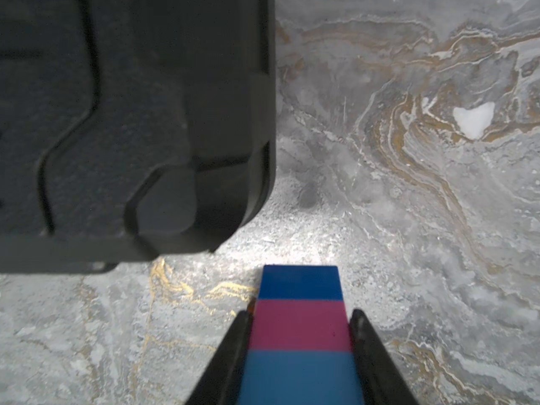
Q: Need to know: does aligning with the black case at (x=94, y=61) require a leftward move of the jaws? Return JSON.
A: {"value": true}
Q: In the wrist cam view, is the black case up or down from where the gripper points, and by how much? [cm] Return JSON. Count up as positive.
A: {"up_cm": 7.9}
